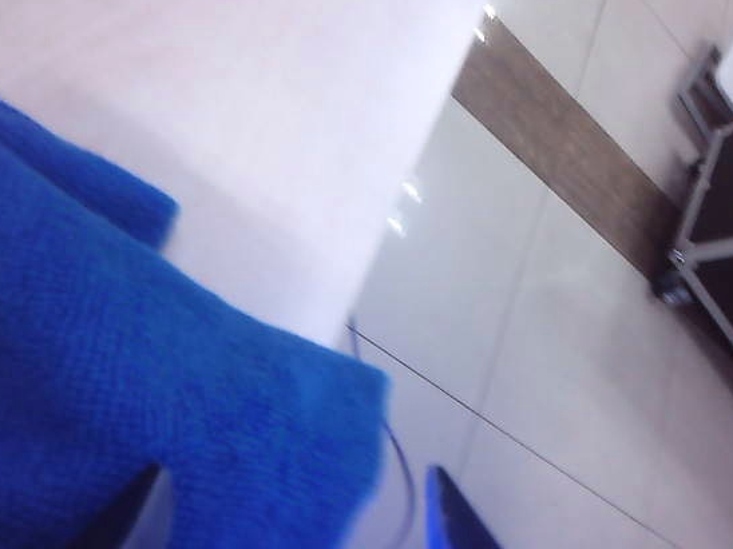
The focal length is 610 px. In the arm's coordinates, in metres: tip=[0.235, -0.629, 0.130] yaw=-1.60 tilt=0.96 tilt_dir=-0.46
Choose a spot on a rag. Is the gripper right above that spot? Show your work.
Rag: pixel (78, 363)
Where the gripper would land: (226, 464)
Offset right in the picture ~ -0.030 m
Offset up in the picture ~ 0.017 m
Picture right, in the arm's axes = (cos(yaw), sin(yaw)) = (cos(-1.60), sin(-1.60)) = (-0.029, -1.000)
Picture up, in the arm's axes = (-sin(yaw), cos(yaw)) = (1.000, -0.029)
Move = offset right * picture right + offset up * picture up = -0.030 * (-0.029, -1.000) + 0.017 * (1.000, -0.029) = (0.018, 0.030) m
Target = tip + move = (0.235, -0.629) + (0.018, 0.030) = (0.253, -0.599) m
Length of the move = sqrt(0.018**2 + 0.030**2) = 0.035 m
Lined up (within 0.02 m)? 0.035 >= 0.02, so no
